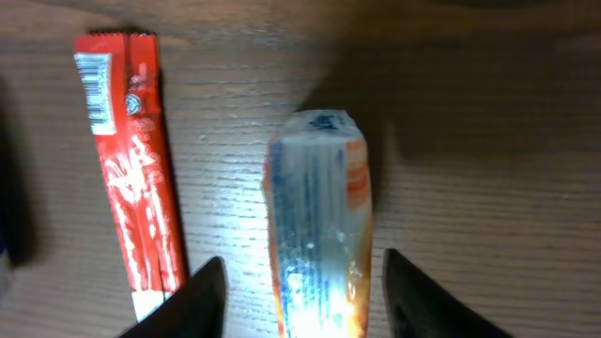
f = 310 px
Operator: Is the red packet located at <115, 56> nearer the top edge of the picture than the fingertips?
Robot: Yes.
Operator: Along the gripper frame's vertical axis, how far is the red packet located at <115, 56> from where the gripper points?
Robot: Move the gripper 6.1 centimetres up.
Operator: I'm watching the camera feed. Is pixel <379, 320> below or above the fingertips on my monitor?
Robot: Pixel <379, 320> appears below the fingertips in the shot.
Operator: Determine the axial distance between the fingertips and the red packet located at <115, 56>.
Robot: Close to 5.4 centimetres.
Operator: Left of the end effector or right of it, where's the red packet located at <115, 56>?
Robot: Left, judging by the image.
